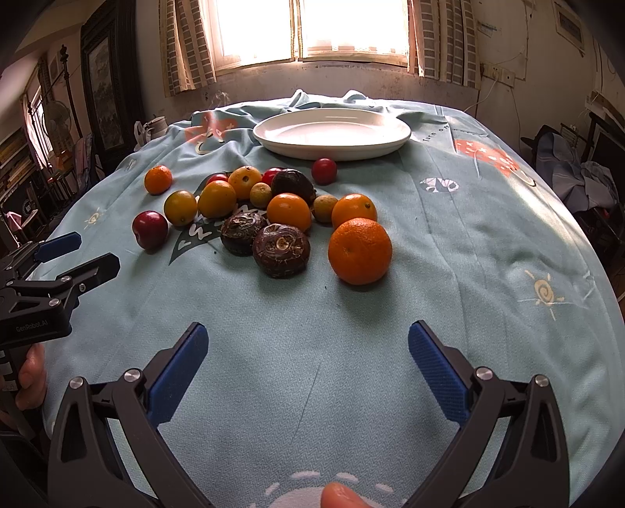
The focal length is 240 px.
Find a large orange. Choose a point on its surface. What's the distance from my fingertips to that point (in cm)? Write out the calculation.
Where the fingertips would meet: pixel (311, 321), depth ≈ 12.9 cm
Large orange: pixel (359, 247), depth ≈ 14.8 cm
Ahead = object depth − fingertip depth = 14.8 − 12.9 = 1.9 cm
Right of the fingertips ≈ 3.0 cm
Down from the fingertips ≈ -4.1 cm
Straight-line distance = √(ahead² + right² + down²) = √(1.9² + 3.0² + (-4.1)²) = 5.4 cm
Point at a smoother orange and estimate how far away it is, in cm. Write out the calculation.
Position in the image: (287, 208)
Edges: (268, 204), (310, 216)
Size in the image = √((310 − 268)² + (216 − 204)²) = 44 px
True size ≈ 3.7 cm
Depth = focal length × true size ÷ size in the image = 240 × 3.7 ÷ 44 = 20.2 cm
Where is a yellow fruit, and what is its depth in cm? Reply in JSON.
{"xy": [218, 198], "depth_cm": 22.3}
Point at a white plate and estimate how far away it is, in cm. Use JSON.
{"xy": [335, 133], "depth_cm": 38.7}
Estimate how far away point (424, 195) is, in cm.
23.7
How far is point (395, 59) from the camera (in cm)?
78.8
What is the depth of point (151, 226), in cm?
19.7
